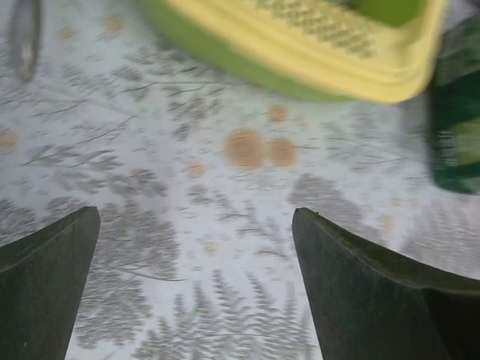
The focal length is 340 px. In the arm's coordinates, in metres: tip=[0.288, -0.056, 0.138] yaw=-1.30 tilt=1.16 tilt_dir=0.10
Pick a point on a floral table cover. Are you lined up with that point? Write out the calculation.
Floral table cover: at (139, 136)
Spot straight below the gripper: (138, 234)
Gap right in the picture ≈ -0.003 m
Gap up in the picture ≈ 0.080 m
Picture right, in the arm's axes = (cos(yaw), sin(yaw)) = (cos(-1.30), sin(-1.30)) = (0.267, -0.964)
Picture up, in the arm's axes = (-sin(yaw), cos(yaw)) = (0.964, 0.267)
Move = gap right × picture right + gap up × picture up = -0.003 × (0.267, -0.964) + 0.080 × (0.964, 0.267) = (0.076, 0.024) m
Target = tip + move = (0.288, -0.056) + (0.076, 0.024) = (0.364, -0.032) m
Distance to move = √(0.076² + 0.024²) = 0.080 m
Lined up (within 0.02 m)? 0.080 ≥ 0.02, so no
